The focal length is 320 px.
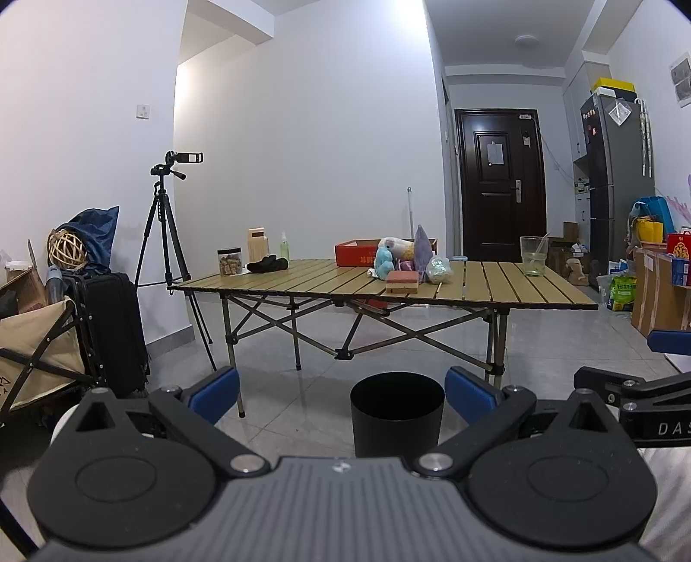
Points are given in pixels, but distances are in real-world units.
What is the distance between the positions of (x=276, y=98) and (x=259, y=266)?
2148 mm

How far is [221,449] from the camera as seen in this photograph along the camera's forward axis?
0.064 m

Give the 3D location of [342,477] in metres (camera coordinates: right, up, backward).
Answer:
(0.000, -0.036, -0.055)

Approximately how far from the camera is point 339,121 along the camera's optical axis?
2293 mm

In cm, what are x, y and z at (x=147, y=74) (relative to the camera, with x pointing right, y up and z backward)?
(-115.2, 126.9, -130.9)

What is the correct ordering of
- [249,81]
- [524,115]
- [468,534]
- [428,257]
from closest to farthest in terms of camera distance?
[468,534] → [428,257] → [249,81] → [524,115]

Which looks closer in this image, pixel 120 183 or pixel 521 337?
pixel 120 183

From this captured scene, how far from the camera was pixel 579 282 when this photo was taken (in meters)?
2.634

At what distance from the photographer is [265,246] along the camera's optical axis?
4.199ft

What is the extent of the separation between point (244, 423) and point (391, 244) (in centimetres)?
79.2

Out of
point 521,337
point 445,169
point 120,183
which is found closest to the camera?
point 120,183

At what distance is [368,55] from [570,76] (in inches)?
116.39

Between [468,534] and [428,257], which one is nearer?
[468,534]

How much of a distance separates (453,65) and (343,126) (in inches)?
107.19

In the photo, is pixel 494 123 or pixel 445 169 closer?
pixel 445 169

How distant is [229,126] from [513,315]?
3.000m

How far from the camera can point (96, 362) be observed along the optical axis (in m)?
0.792

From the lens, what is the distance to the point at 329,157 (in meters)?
2.397

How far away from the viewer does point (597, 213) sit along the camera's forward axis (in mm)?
2273

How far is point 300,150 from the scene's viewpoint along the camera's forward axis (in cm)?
248.4

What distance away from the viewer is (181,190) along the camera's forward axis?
3.163 meters

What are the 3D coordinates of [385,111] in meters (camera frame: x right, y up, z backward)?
(0.320, 1.343, -2.136)

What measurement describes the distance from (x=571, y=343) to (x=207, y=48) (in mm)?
4322
